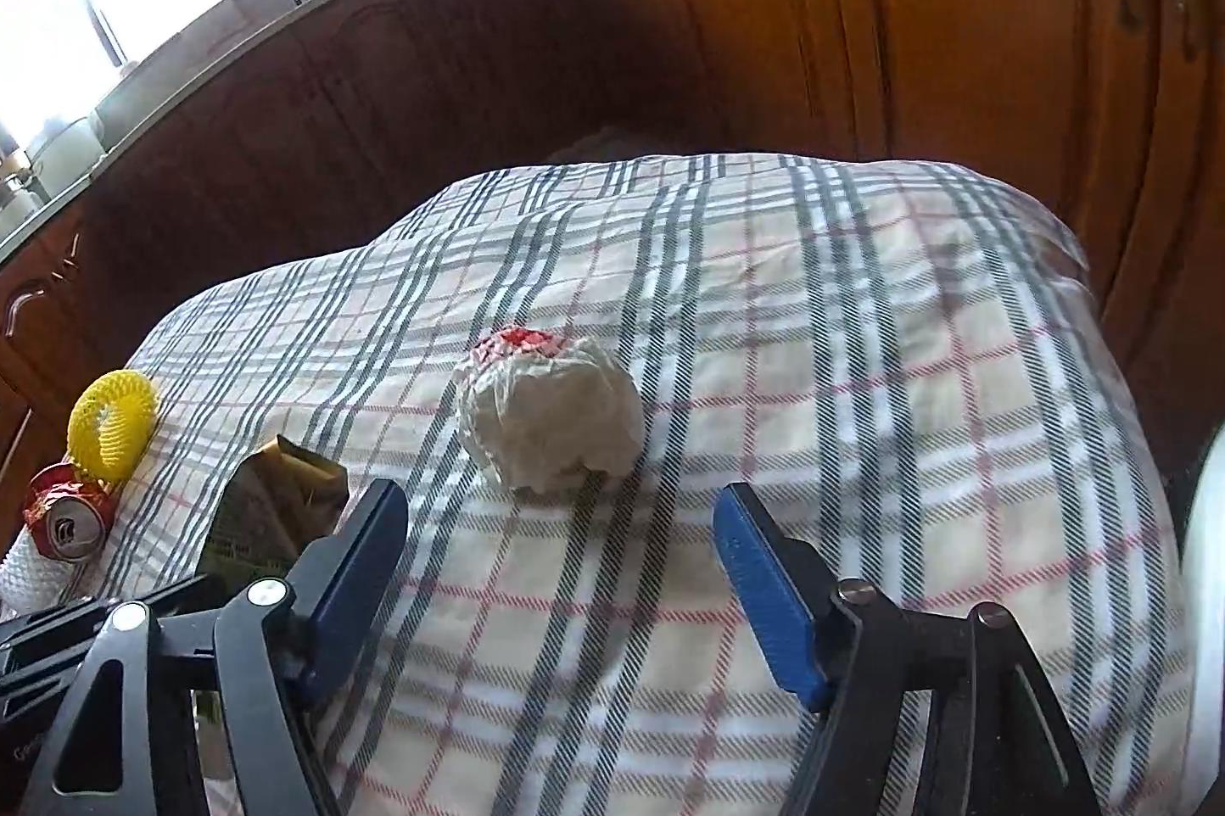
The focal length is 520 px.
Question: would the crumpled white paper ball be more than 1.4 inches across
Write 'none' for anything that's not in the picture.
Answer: Yes.

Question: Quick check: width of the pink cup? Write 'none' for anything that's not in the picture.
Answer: none

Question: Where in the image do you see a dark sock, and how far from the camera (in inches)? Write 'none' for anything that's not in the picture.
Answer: none

